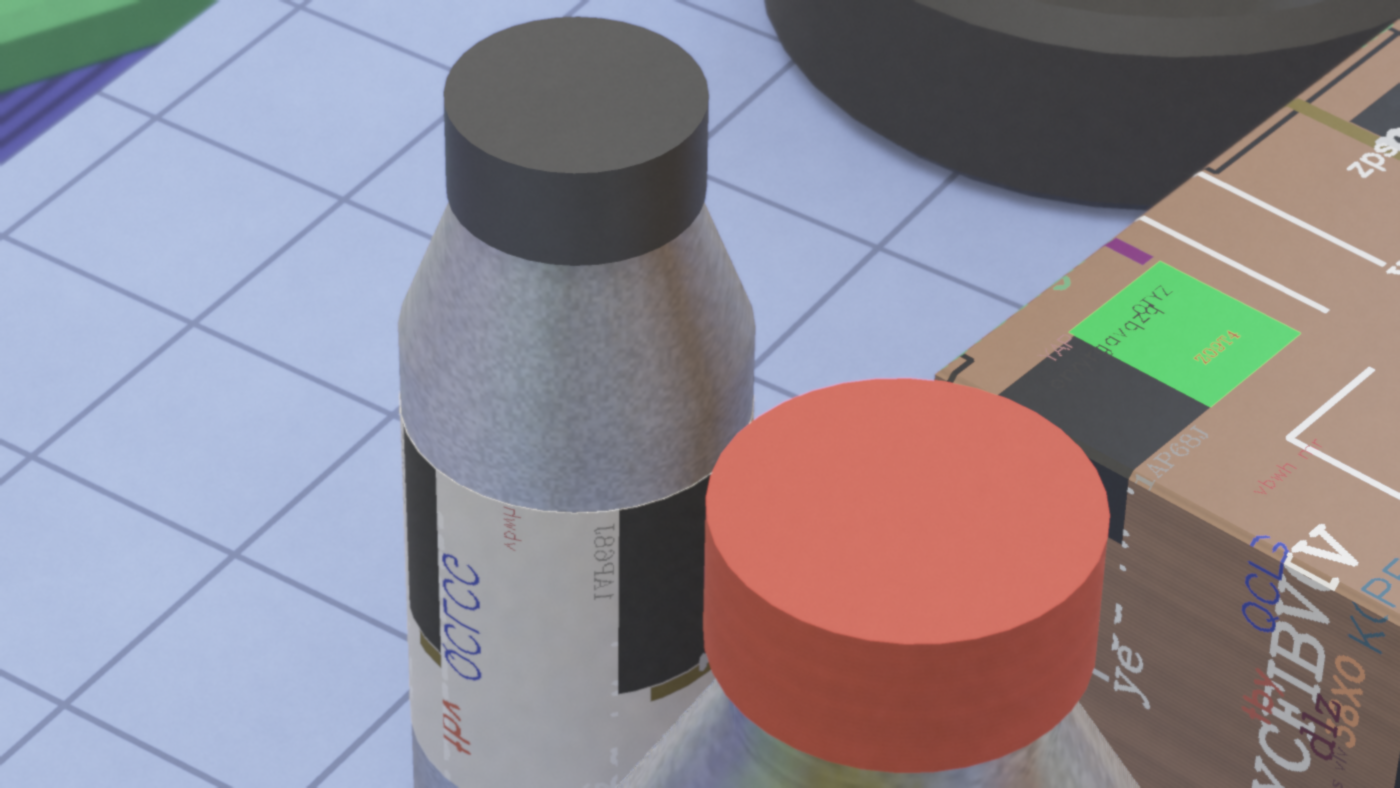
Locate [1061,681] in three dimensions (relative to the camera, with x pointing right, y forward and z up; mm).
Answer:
(27, 338, -21)

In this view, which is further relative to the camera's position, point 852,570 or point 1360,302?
point 1360,302

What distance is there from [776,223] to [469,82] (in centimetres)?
16.5

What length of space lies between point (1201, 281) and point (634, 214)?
6.4 cm

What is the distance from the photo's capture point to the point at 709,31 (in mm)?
714

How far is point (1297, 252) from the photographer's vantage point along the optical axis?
0.513 m

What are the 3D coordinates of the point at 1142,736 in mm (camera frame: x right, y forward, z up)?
(49, 504, -38)

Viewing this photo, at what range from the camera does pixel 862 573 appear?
33.4 centimetres

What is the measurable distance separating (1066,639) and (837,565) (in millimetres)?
18

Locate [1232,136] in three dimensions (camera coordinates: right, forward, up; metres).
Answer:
(0.078, 0.667, 0.038)

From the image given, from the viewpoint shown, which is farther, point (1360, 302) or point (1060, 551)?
point (1360, 302)

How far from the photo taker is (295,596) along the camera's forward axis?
0.612 m

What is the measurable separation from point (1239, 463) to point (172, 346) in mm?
214

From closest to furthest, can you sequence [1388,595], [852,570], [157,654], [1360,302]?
[852,570], [1388,595], [1360,302], [157,654]

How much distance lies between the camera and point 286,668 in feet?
1.972

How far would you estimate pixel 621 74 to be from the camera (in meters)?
0.517

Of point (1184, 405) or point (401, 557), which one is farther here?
point (401, 557)

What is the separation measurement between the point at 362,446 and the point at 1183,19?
5.26 inches

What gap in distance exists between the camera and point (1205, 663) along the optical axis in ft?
1.609

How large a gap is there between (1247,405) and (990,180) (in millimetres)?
190

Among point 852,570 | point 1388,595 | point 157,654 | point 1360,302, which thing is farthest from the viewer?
point 157,654

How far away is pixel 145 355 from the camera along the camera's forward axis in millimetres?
650

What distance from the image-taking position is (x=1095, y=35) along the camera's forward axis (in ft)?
2.159
